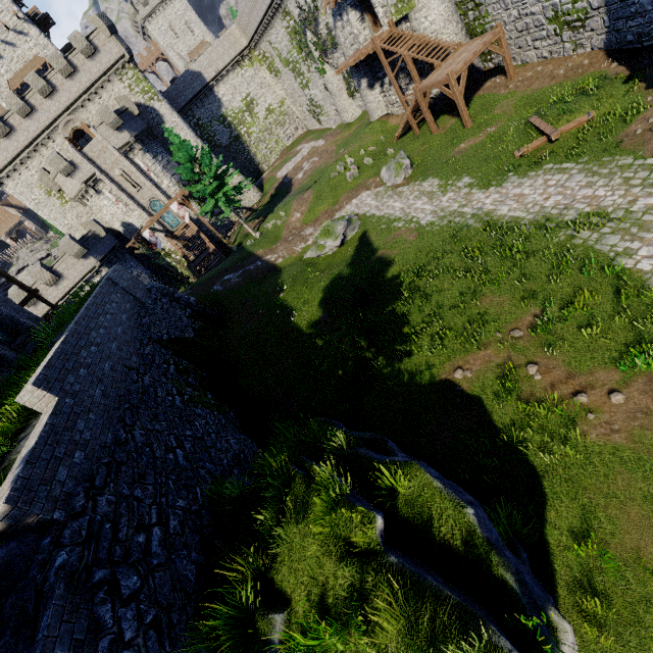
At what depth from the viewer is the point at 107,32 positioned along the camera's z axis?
33.8 metres

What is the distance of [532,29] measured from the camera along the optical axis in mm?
18266

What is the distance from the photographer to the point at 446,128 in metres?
21.8

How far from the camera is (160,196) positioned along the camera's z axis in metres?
38.2

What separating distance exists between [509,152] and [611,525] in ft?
52.9

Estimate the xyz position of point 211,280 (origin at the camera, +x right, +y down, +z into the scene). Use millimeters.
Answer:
(-9454, -3824, 26891)

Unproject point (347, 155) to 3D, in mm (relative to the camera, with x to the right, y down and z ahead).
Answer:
(1827, -14926, 28516)

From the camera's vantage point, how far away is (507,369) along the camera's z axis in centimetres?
927

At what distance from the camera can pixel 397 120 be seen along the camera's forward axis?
2852cm

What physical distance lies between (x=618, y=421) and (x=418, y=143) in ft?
72.9

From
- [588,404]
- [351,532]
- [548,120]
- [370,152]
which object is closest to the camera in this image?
[351,532]

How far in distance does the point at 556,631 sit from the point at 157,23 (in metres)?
98.3

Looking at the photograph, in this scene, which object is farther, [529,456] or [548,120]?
[548,120]

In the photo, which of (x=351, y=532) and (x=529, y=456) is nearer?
(x=351, y=532)

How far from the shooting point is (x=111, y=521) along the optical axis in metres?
6.04

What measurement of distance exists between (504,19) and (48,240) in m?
78.3

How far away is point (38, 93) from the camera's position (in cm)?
3334

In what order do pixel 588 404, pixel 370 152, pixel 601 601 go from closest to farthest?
pixel 601 601 → pixel 588 404 → pixel 370 152

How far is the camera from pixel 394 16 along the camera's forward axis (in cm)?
2252

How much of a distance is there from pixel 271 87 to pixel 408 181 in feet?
135

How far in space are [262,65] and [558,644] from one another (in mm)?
61490

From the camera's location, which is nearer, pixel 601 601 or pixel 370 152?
pixel 601 601

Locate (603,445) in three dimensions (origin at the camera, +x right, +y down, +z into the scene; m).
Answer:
(5.91, 2.54, 6.97)
